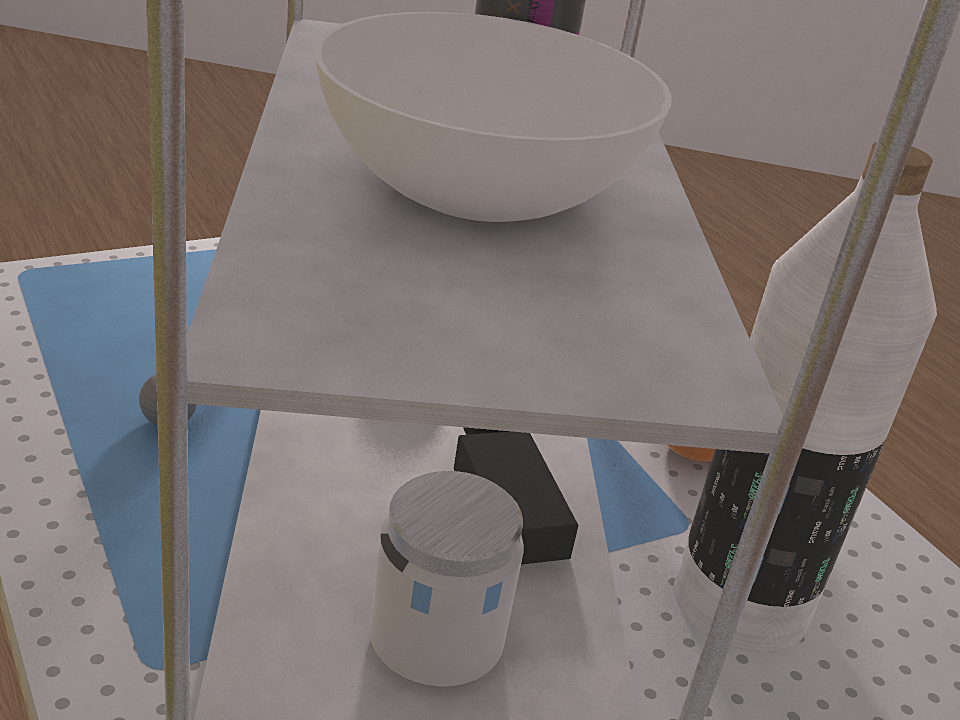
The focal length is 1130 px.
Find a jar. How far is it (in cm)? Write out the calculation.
Position in the image: (446, 578)
Edges: (433, 685), (460, 472)
Size in the image = sqrt((460 - 433)**2 + (685 - 472)**2) = 215 px
Physical size ~ 11.6 cm
Distance = focal length * physical size / size in the image = 1130 * 11.6 / 215 = 61.0 cm
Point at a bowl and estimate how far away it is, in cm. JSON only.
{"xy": [491, 97], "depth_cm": 64.5}
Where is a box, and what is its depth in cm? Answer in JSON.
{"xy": [527, 486], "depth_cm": 73.5}
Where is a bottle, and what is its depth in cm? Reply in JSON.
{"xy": [835, 429], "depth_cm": 60.2}
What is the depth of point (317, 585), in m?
0.678
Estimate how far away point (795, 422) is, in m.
0.436
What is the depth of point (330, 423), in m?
0.813
